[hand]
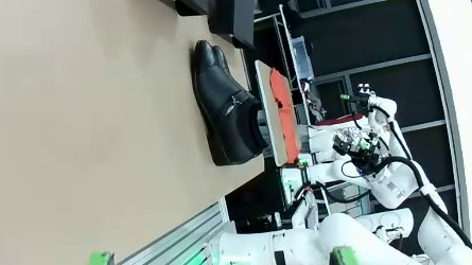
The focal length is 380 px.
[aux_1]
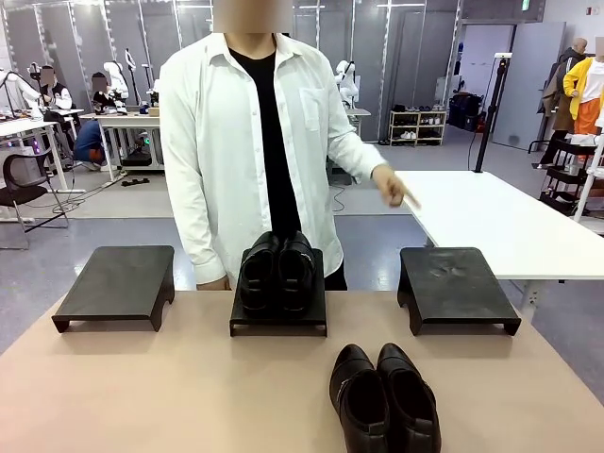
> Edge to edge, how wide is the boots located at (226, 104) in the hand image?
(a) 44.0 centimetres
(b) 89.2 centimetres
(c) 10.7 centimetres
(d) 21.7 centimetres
c
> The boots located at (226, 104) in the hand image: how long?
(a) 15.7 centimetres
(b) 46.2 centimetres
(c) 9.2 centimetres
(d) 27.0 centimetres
d
